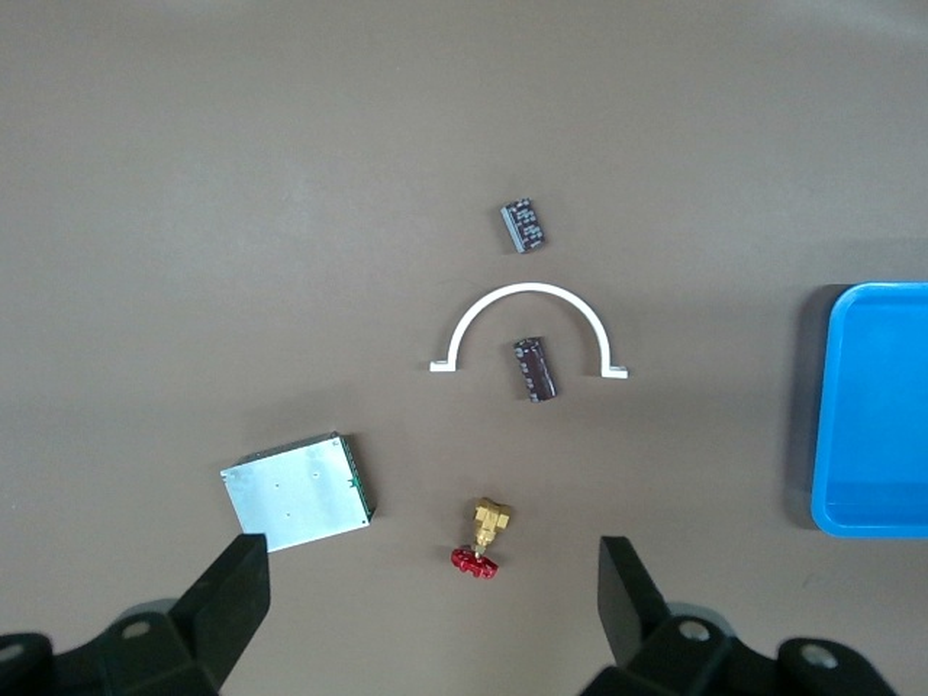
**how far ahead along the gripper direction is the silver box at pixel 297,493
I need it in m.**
About 0.399 m.

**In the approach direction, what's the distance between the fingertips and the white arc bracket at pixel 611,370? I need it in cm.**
About 40.0 cm.

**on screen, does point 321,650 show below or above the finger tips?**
Below.

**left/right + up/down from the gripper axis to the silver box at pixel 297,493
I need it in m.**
0.165 m left, 0.116 m down.

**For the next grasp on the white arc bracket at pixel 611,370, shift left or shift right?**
Right.

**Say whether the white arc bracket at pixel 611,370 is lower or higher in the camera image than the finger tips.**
Higher.

